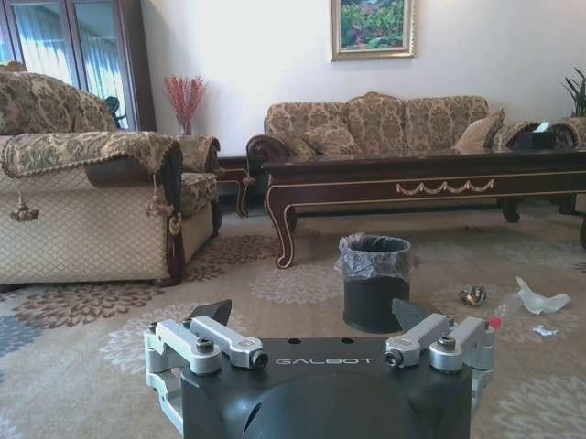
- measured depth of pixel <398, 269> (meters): 1.07
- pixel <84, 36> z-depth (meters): 3.07
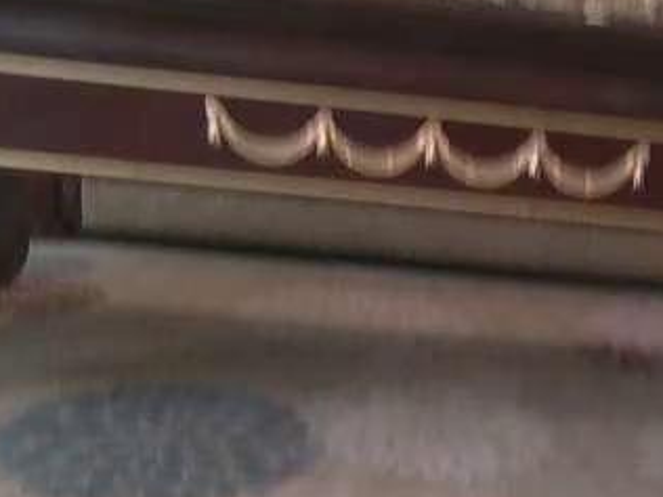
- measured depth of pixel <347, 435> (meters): 1.01
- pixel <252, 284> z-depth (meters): 1.81
